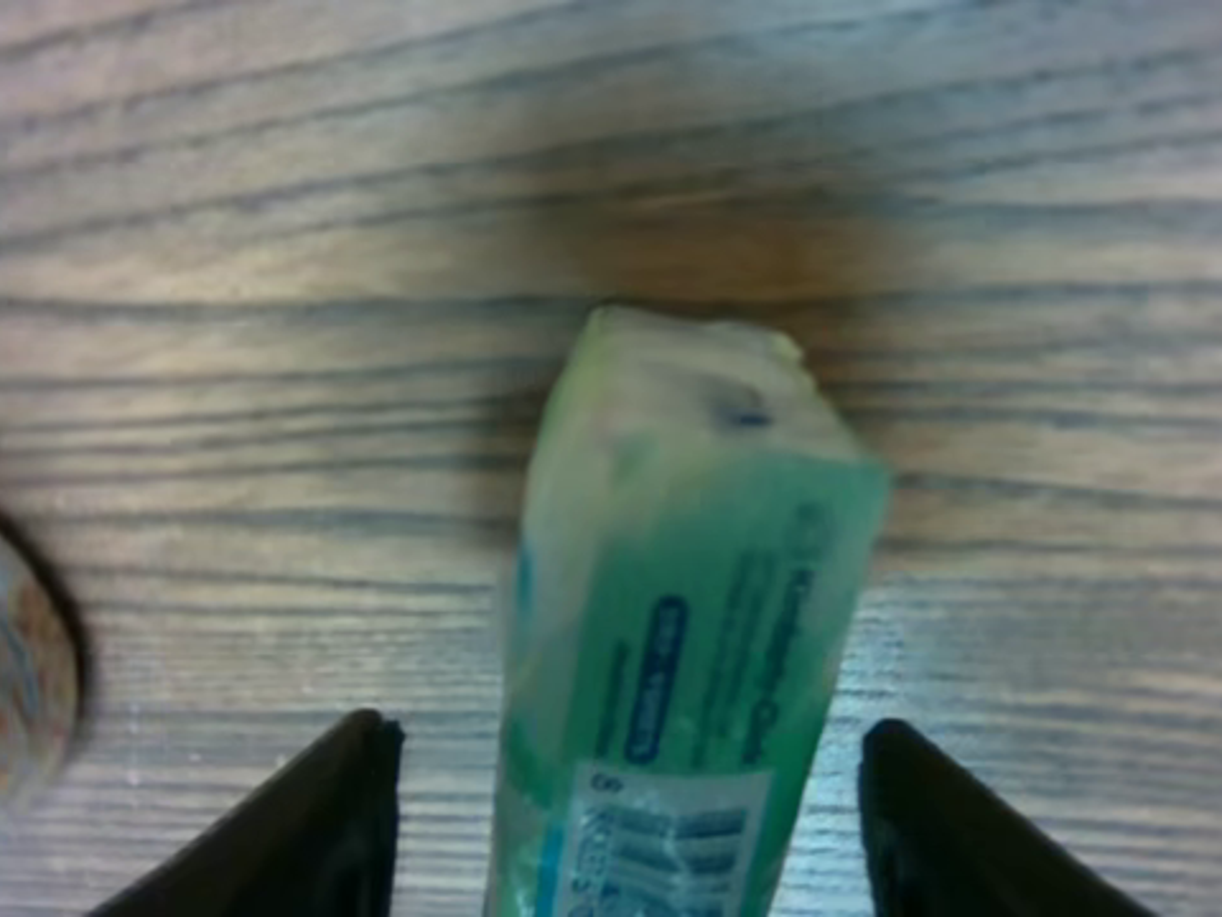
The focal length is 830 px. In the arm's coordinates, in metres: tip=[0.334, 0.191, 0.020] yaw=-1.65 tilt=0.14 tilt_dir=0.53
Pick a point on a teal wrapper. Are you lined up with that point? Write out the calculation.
Teal wrapper: at (706, 482)
Spot straight below the gripper: (666, 636)
Gap right in the image ≈ 0.006 m
Gap up in the image ≈ 0.041 m
Image right, in the arm's axes = (cos(yaw), sin(yaw)) = (cos(-1.65), sin(-1.65)) = (-0.079, -0.997)
Image up, in the arm's axes = (-sin(yaw), cos(yaw)) = (0.997, -0.079)
Move = gap right × image right + gap up × image up = 0.006 × (-0.079, -0.997) + 0.041 × (0.997, -0.079) = (0.040, -0.009) m
Target = tip + move = (0.334, 0.191) + (0.040, -0.009) = (0.374, 0.182) m
Length of the move = √(0.040² + (-0.009)²) = 0.041 m
Lined up (within 0.02 m)? 0.041 ≥ 0.02, so no
